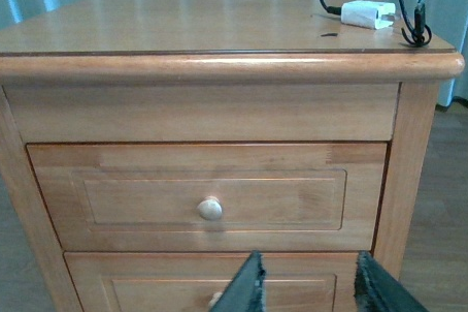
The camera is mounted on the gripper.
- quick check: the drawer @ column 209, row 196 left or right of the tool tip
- left
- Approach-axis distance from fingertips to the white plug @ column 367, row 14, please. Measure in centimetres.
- around 38.4 centimetres
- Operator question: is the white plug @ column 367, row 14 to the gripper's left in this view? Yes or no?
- no
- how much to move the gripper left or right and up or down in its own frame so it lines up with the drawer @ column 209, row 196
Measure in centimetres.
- left by 7.1 centimetres, then down by 18.1 centimetres
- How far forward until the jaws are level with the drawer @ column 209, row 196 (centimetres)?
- around 29.5 centimetres
